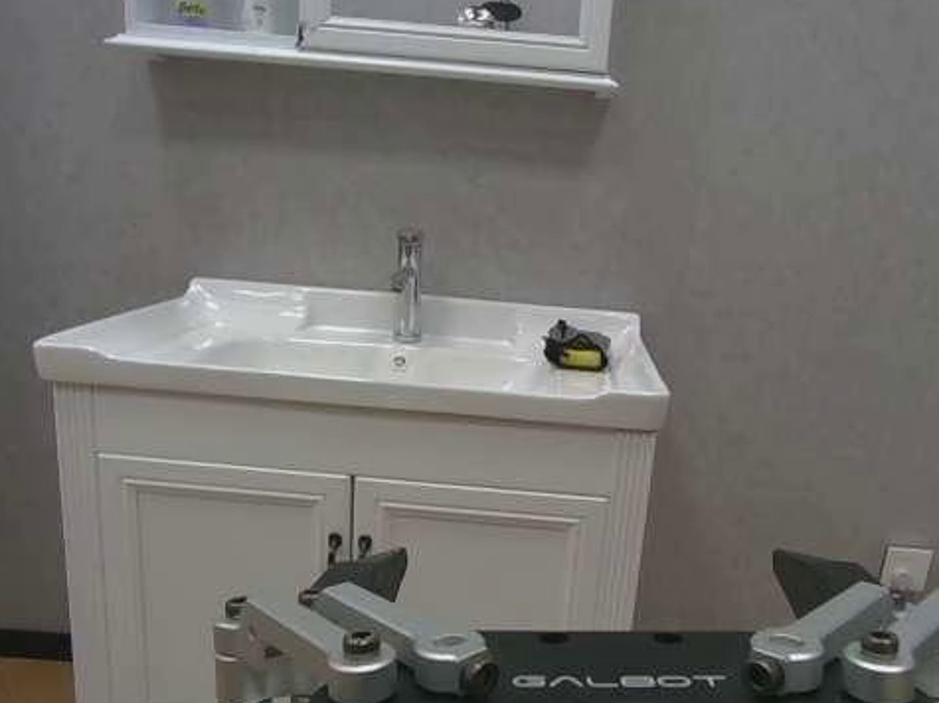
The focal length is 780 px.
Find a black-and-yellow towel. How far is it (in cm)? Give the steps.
Pixel: (578, 348)
Edges: (543, 343), (608, 350)
Size in pixels = sqrt((608 - 543)^2 + (350 - 343)^2) = 65 px
True size: about 9.4 cm
Depth = focal length * true size / size in pixels = 780 * 9.4 / 65 = 112.8 cm
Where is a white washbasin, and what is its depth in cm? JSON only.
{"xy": [129, 352], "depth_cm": 91.7}
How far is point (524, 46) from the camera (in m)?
1.086
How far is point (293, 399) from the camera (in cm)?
87.5
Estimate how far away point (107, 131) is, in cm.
119.7
